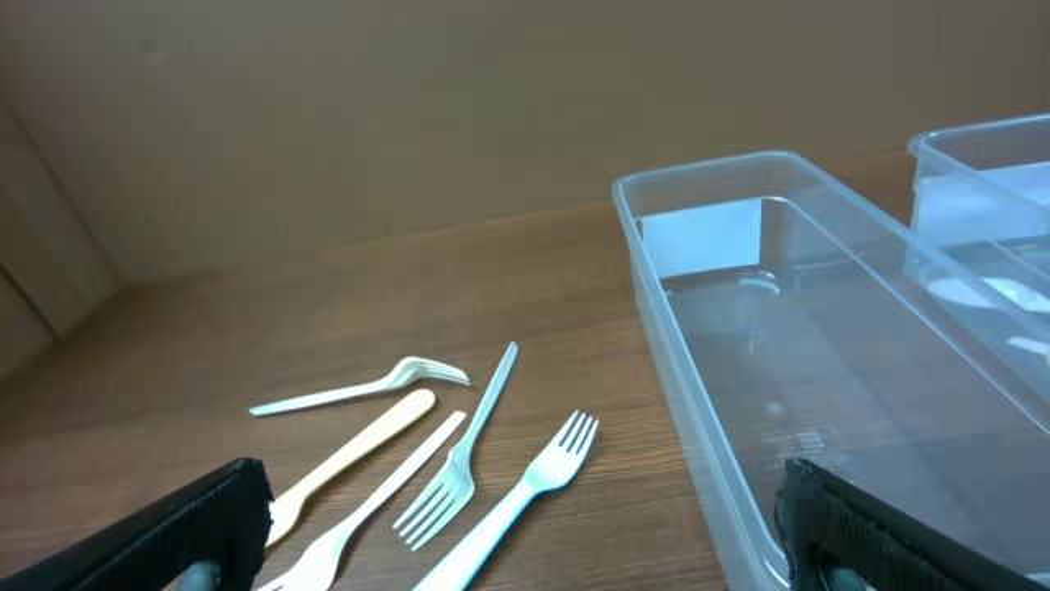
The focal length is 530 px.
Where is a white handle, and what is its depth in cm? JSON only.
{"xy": [410, 409], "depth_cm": 36.5}
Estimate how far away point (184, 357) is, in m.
0.486
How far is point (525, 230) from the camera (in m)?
0.579
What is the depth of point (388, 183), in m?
0.593
